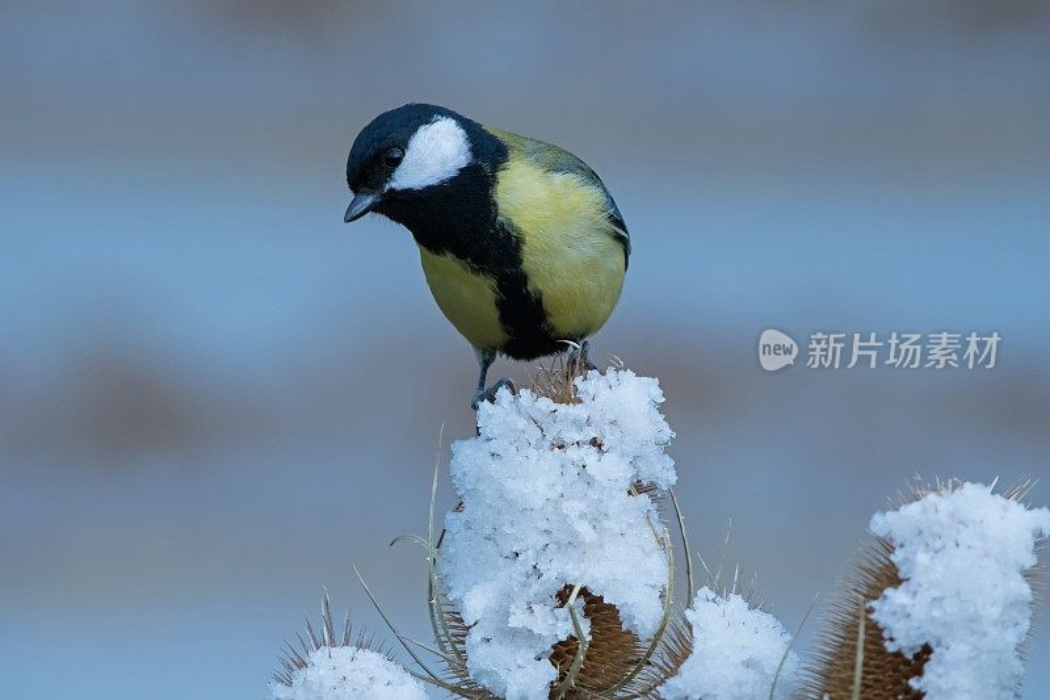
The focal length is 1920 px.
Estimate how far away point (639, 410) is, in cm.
33.5
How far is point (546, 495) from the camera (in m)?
0.329
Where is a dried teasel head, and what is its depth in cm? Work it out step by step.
Position in the image: (608, 631)
Edge pixels: (537, 368), (589, 696)
Apparent span = sqrt((589 - 537)^2 + (696 - 368)^2) = 332 px
Real span ≈ 5.9 cm
Depth = focal length * real span / apparent span = 1920 * 5.9 / 332 = 34.1 cm
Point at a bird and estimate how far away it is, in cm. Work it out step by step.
Position in the image: (496, 231)
Edge pixels: (376, 118), (601, 326)
Apparent span = sqrt((601 - 376)^2 + (326 - 118)^2) = 306 px
Real span ≈ 6.9 cm
Depth = focal length * real span / apparent span = 1920 * 6.9 / 306 = 43.3 cm
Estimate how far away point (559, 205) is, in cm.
44.2
